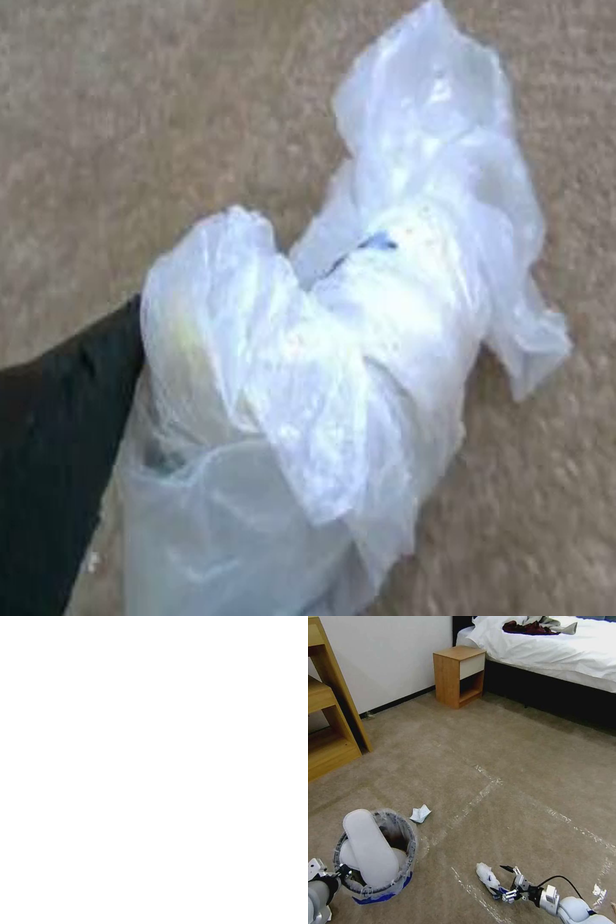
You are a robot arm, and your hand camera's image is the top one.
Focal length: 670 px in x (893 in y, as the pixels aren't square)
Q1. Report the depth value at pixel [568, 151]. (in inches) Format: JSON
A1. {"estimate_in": 8.9}

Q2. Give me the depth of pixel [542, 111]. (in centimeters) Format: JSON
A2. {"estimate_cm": 23.9}

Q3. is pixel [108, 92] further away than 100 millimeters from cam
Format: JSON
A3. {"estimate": true}

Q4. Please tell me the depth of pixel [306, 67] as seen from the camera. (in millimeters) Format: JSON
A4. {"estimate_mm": 269}

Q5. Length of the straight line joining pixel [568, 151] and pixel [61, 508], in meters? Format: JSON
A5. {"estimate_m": 0.192}

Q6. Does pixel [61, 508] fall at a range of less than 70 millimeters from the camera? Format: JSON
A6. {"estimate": false}

